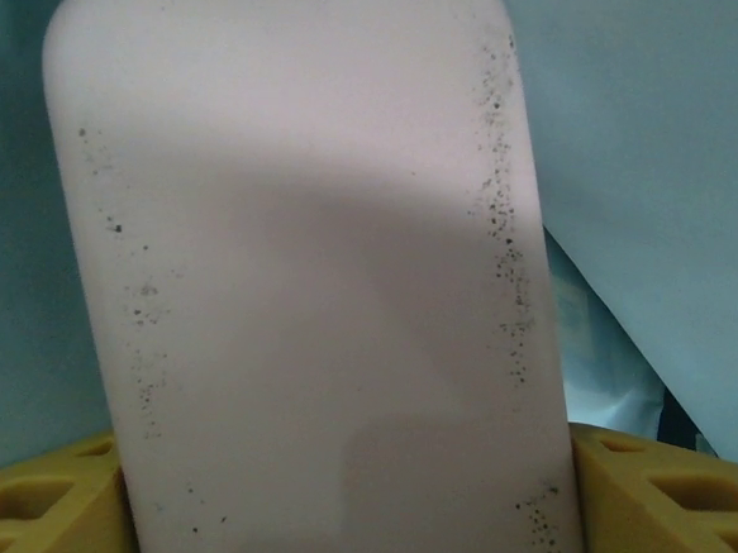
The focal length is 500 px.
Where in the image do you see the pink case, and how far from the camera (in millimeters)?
(296, 219), 67 millimeters

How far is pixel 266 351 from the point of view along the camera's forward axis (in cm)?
6.7

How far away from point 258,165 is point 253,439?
0.122 feet

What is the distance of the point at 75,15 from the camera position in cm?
6.2

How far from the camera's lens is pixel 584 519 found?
0.081 meters

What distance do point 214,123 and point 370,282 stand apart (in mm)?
30

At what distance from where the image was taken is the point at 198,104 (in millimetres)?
64

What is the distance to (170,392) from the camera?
0.065 metres

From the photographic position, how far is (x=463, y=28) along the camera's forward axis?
0.226 ft

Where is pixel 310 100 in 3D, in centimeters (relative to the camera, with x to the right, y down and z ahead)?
(-0.8, -2.4, 6.6)

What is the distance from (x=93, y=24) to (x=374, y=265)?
0.159 feet

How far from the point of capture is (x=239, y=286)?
2.59 inches

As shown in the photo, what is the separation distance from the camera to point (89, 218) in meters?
0.063

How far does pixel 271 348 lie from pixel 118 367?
2.0 cm

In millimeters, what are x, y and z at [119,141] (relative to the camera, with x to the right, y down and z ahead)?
(-33, -18, 63)
